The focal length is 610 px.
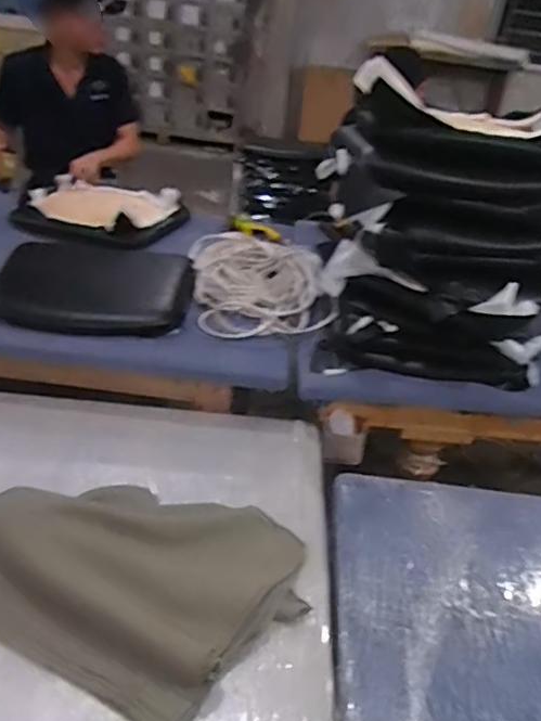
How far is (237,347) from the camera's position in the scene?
1.417 meters

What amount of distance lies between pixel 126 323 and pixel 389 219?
638 millimetres

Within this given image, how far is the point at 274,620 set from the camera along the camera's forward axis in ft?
3.131

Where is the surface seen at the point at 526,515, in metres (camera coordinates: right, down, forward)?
(0.522, 0.316, 1.208)

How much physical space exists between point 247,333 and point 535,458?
1446 millimetres

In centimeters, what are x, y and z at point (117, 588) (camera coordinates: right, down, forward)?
(-24.2, 36.2, 96.2)

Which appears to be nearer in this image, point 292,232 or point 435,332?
point 435,332

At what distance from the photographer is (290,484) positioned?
47.97 inches

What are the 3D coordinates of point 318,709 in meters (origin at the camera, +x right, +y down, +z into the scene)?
(0.069, 0.502, 0.853)

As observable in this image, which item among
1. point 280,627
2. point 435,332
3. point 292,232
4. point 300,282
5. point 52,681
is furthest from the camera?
point 292,232

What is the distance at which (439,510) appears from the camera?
3.910 feet

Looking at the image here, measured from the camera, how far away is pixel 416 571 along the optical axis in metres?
1.053

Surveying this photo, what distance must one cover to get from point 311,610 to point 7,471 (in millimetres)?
645

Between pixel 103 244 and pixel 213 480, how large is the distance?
2.960 ft

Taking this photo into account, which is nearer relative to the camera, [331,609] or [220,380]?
[331,609]

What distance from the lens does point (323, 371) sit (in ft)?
4.470

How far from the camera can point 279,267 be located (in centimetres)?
171.1

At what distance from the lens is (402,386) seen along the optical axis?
1.387 metres

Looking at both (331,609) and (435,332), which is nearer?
(331,609)

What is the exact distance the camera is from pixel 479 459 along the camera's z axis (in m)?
2.403

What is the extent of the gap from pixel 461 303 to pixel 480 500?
16.31 inches

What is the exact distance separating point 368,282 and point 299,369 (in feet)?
0.791

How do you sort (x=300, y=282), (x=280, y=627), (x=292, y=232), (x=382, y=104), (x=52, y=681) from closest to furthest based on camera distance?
(x=52, y=681)
(x=280, y=627)
(x=382, y=104)
(x=300, y=282)
(x=292, y=232)
